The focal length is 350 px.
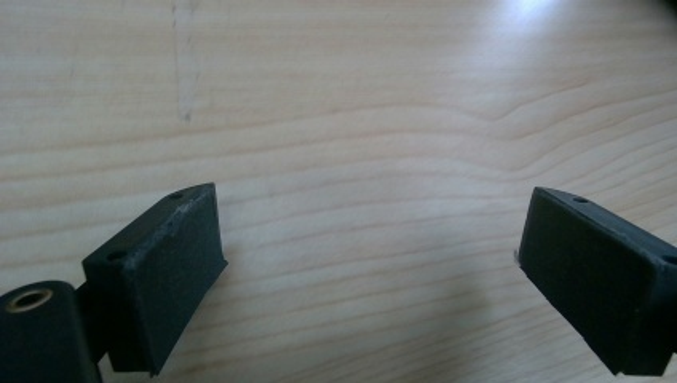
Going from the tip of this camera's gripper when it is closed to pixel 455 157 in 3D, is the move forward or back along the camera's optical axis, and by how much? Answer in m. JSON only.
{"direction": "forward", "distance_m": 0.023}

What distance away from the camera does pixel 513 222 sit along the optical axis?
0.409 ft

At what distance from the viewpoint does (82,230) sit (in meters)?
0.107

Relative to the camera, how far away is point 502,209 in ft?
0.416

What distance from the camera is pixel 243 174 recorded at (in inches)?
4.83

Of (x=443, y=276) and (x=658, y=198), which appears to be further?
(x=658, y=198)

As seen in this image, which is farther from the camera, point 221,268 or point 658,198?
point 658,198

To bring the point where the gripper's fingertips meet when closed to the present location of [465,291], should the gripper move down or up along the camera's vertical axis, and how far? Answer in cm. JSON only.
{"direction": "down", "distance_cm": 2.4}

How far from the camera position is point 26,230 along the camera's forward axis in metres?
0.105

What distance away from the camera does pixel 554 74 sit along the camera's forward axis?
0.168 m

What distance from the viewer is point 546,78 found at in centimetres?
16.6

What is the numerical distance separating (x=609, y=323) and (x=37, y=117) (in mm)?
180

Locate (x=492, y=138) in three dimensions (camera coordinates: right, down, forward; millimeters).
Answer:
(64, -22, 144)

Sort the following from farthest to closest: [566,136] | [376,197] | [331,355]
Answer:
[566,136] > [376,197] > [331,355]

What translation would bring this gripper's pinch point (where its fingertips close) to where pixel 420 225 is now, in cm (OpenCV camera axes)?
(1.9, 0.4, 0.7)

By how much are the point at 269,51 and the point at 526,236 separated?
127 mm

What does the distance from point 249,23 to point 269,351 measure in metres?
0.143

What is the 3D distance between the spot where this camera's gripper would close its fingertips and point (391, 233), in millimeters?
11

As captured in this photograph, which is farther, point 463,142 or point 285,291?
point 463,142

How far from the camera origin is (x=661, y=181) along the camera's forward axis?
142mm

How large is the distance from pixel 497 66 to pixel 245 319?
0.517ft

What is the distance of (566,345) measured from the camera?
0.105 m

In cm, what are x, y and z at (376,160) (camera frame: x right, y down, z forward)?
(1.4, -1.2, 13.2)

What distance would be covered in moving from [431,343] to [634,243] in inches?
2.31

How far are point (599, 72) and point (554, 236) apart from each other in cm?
14.2

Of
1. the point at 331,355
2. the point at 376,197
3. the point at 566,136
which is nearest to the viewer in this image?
the point at 331,355

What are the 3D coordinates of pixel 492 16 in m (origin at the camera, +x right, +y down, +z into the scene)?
(0.083, -0.095, 0.187)
